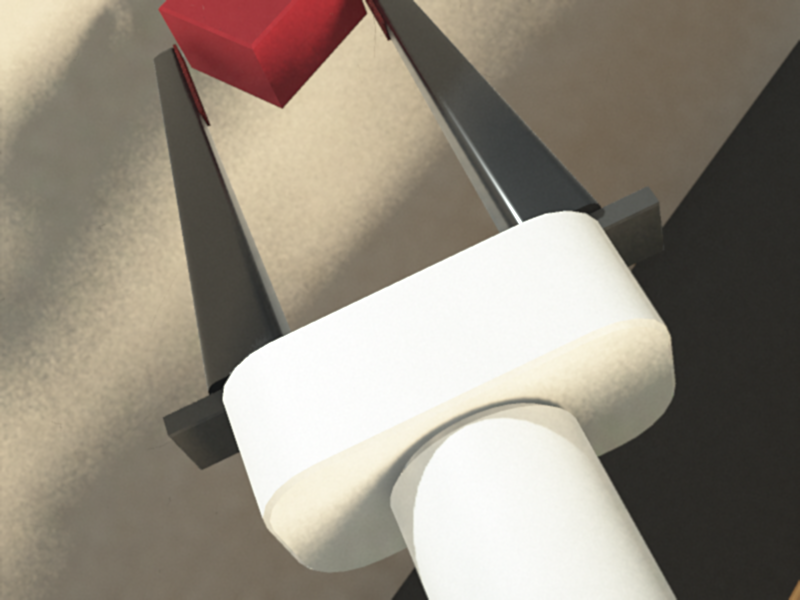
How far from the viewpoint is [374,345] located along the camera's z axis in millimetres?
234

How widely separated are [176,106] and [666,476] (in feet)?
3.646

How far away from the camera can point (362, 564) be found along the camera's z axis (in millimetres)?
262

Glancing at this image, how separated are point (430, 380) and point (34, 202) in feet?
0.698

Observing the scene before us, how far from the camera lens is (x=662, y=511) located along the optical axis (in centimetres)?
131.1

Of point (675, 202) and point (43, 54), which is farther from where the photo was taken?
point (675, 202)

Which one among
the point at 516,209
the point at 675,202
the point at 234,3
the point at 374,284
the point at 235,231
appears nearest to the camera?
the point at 516,209

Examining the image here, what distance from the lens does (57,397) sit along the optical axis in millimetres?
465

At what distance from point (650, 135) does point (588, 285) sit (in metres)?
0.968

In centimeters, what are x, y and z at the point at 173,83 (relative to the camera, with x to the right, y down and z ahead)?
(-6.3, -6.1, 32.3)

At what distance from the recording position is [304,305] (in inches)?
24.87

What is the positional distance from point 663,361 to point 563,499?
0.044m

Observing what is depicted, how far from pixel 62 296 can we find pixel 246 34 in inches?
6.35

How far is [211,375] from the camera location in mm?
257

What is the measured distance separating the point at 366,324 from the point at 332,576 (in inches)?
31.15

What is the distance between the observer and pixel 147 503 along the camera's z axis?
23.28 inches

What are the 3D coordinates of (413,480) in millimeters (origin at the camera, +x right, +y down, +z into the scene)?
(3, 36, 227)

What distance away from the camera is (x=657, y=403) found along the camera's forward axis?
0.255m

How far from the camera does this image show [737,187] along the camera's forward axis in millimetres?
1546

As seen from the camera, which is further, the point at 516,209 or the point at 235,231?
the point at 235,231

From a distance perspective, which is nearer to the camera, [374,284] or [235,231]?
[235,231]

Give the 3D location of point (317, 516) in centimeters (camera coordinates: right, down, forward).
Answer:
(-1.7, 4.5, 23.7)

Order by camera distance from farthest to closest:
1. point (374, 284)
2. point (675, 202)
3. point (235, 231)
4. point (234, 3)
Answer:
point (675, 202) > point (374, 284) > point (234, 3) > point (235, 231)
